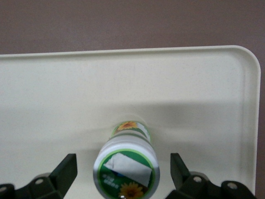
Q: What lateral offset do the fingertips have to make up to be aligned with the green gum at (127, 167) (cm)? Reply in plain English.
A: Measured left/right from the fingertips, the green gum at (127, 167) sits 0.5 cm right.
